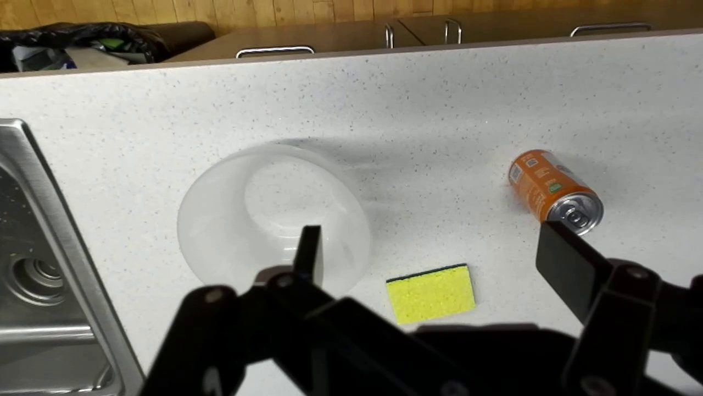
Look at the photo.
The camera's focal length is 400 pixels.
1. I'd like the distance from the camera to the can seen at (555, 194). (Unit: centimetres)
38.1
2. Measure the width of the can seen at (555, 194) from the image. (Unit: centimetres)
5.7
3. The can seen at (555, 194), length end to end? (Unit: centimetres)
11.1
